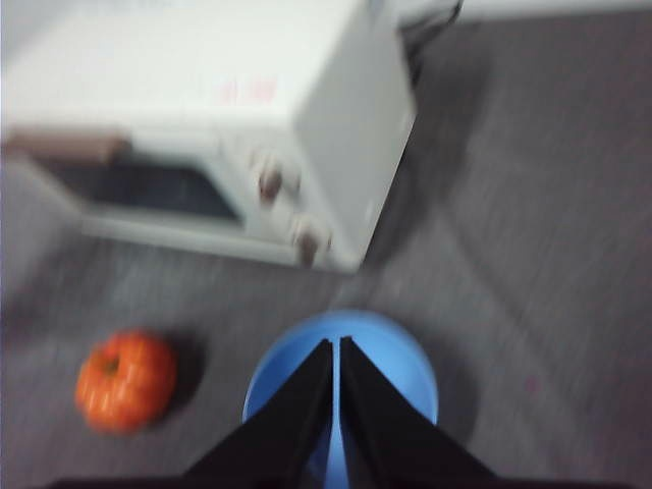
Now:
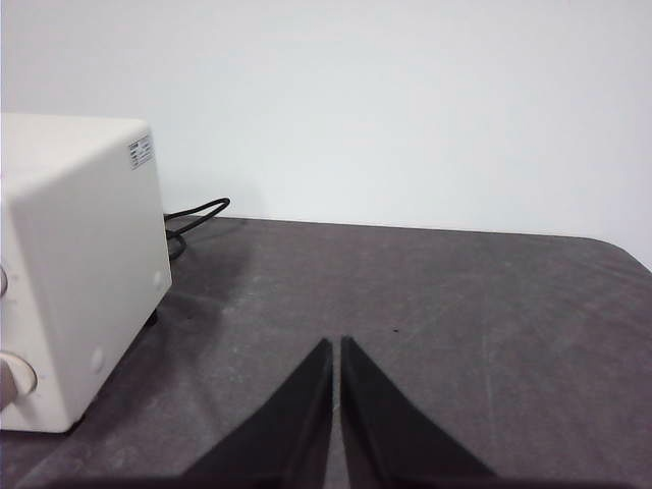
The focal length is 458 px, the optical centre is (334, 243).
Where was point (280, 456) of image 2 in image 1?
on the gripper
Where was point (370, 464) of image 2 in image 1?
on the gripper
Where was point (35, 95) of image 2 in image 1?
out of view
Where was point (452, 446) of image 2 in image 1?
on the gripper
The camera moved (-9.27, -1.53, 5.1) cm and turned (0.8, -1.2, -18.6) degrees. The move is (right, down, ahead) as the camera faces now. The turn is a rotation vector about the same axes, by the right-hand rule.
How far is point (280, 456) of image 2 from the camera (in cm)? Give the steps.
Match in image 1: it moves with the camera, so can't triangulate
Depth by eye ≈ 7.1 cm
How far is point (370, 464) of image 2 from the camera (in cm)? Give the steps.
Match in image 1: it moves with the camera, so can't triangulate
Depth by eye ≈ 8.0 cm
